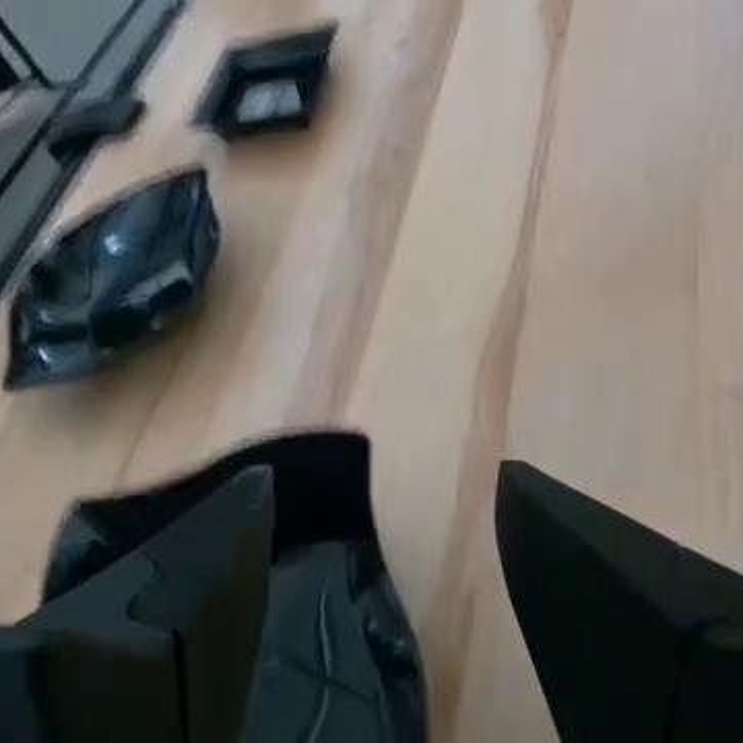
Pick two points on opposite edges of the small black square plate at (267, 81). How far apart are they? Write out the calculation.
Real span ≈ 6.3 cm
Edges: (201, 102), (327, 73)
Apparent span = √((327 - 201)² + (102 - 73)²) = 129 px
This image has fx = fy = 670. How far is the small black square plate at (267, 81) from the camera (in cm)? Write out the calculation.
Depth = focal length × real span / apparent span = 670 × 6.3 / 129 = 32.7 cm
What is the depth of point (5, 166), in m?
2.353
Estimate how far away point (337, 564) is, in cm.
15.3
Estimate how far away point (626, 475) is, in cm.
16.5
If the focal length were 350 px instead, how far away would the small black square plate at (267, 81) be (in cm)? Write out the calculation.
Depth = focal length × real span / apparent span = 350 × 6.3 / 129 = 17.1 cm
